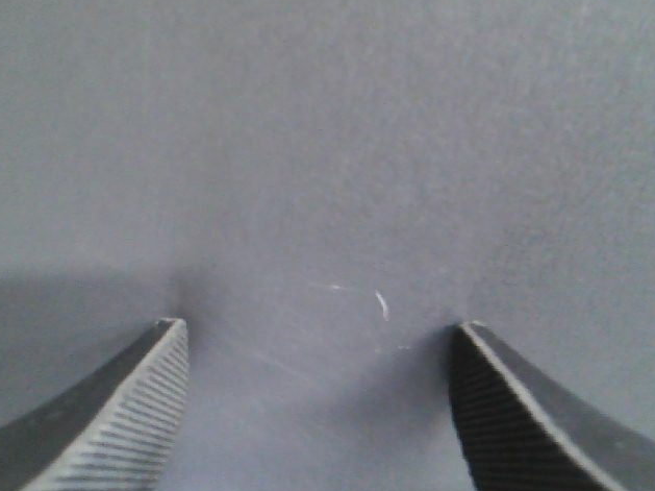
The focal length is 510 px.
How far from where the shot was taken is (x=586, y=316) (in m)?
0.121

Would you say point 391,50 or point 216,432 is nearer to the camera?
point 391,50

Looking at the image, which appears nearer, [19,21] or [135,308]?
[19,21]

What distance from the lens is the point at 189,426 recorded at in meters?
0.130

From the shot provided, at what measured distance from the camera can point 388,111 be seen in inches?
4.10

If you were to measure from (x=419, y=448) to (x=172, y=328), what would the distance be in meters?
0.070

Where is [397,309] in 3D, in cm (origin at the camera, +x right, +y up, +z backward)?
(1.6, -1.5, -12.0)

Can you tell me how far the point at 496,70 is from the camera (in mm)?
102

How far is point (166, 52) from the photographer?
99 mm

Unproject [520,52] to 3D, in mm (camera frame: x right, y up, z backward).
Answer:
(37, 37, -100)

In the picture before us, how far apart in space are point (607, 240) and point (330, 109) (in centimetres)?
6.6

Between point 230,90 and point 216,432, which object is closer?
point 230,90

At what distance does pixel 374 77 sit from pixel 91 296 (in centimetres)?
7.9

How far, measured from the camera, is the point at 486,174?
10.9 cm

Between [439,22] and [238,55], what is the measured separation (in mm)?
39

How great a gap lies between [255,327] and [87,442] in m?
0.051

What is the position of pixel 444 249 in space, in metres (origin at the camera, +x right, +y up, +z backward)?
(0.026, -0.001, -0.115)

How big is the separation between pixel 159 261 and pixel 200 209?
1.5 centimetres

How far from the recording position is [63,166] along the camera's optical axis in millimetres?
107

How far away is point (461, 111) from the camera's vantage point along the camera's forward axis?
10.4 centimetres

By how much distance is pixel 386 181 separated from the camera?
0.109m
